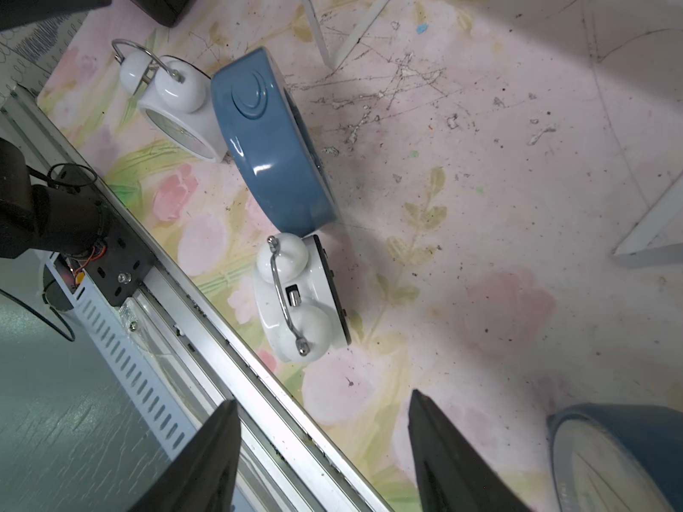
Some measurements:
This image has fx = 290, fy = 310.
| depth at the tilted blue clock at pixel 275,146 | 15.7 centimetres. |
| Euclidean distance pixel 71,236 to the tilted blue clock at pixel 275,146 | 28.5 centimetres. |
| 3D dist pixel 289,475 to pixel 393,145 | 28.7 centimetres. |
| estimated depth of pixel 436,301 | 24.0 centimetres. |
